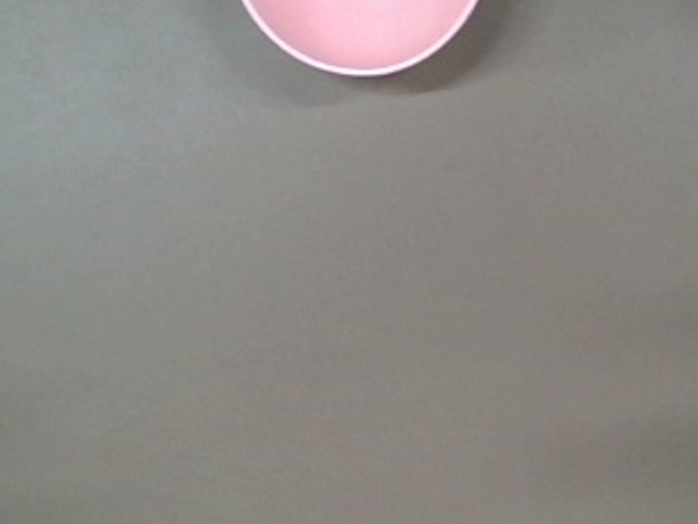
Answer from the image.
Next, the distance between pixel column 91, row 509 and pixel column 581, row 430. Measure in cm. 32.7 cm.
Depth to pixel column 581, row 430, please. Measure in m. 0.531 m.
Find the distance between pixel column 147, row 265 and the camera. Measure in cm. 55.6 cm.
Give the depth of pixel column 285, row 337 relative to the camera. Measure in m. 0.550 m.
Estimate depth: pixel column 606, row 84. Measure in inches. 19.8 in.
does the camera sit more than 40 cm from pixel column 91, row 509 Yes.
